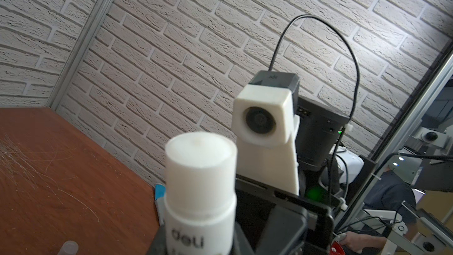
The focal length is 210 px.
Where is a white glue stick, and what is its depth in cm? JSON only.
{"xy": [199, 199], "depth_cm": 6.2}
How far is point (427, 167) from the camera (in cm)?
63.6
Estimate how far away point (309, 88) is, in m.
0.67
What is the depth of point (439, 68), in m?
0.60
